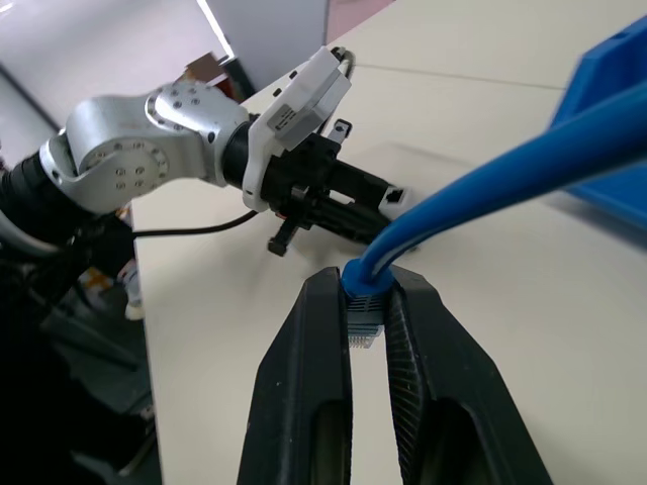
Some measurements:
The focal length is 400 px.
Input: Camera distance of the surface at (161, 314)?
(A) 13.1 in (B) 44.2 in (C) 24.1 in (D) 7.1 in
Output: A
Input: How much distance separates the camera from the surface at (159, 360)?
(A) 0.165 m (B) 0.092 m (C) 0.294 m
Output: C
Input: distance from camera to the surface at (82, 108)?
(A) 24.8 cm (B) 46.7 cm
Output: A
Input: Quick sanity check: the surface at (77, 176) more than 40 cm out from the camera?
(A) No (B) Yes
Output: A
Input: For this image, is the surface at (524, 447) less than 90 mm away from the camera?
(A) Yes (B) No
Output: A
